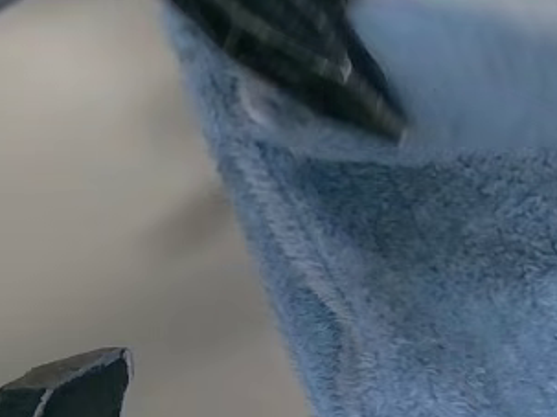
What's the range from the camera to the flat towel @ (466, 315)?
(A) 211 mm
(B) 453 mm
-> A
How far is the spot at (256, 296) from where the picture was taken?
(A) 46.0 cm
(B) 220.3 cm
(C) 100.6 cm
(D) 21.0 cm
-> D
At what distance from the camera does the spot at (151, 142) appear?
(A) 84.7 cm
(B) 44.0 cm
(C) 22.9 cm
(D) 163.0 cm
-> C
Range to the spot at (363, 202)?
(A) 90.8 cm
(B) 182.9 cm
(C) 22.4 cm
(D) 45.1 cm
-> C
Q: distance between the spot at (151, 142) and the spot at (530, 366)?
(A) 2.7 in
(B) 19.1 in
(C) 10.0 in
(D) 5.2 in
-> D
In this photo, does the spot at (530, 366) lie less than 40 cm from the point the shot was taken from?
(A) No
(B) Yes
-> B
